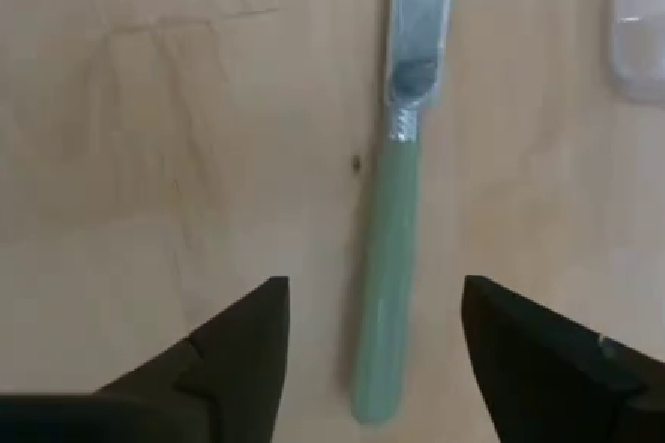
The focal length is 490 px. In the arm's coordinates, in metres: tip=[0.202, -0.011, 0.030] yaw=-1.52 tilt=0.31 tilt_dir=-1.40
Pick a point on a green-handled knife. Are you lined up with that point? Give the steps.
Green-handled knife: pixel (388, 262)
Spot straight below the gripper: (322, 226)
Offset right in the picture: about 0.022 m
Offset up in the picture: about -0.014 m
Picture right, in the arm's axes = (cos(yaw), sin(yaw)) = (cos(-1.52), sin(-1.52)) = (0.051, -0.999)
Picture up, in the arm's axes = (-sin(yaw), cos(yaw)) = (0.999, 0.051)
Move = offset right * picture right + offset up * picture up = 0.022 * (0.051, -0.999) + (-0.014) * (0.999, 0.051) = (-0.013, -0.023) m
Goal = tip + move = (0.202, -0.011) + (-0.013, -0.023) = (0.189, -0.034) m
Distance to move = sqrt((-0.013)^2 + (-0.023)^2) = 0.026 m
Lined up (within 0.02 m)? 0.026 >= 0.02, so no
